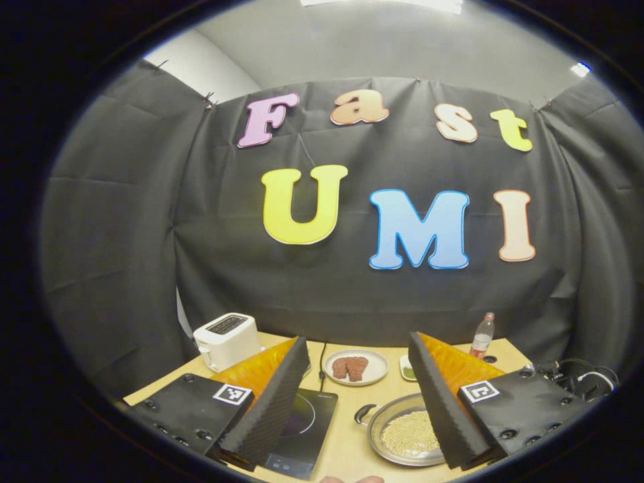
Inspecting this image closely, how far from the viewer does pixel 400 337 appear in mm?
722

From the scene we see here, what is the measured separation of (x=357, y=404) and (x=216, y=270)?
83.8cm

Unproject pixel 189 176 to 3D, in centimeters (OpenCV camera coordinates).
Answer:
(-74.1, -39.4, 96.5)

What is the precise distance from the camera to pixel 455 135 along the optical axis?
666 millimetres

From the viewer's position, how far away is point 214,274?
0.920 meters

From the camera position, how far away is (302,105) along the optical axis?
0.846 m

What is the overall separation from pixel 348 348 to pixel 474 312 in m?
0.529

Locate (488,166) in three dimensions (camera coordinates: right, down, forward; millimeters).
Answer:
(655, -353, 620)

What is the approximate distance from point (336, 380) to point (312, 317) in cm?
32.0

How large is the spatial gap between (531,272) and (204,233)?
1480 mm

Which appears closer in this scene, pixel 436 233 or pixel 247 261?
pixel 436 233

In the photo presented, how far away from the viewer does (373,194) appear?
2.405 feet

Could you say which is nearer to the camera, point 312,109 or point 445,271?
point 445,271

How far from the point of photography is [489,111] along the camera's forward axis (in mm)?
607

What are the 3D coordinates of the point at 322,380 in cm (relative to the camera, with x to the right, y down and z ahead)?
(-1.8, 47.6, 52.7)

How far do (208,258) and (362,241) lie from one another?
0.718m

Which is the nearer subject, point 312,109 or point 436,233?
point 436,233

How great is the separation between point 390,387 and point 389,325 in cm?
29.2

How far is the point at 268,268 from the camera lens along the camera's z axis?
838 mm

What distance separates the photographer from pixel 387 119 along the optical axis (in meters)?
0.733

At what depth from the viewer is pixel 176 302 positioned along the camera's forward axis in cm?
89.4
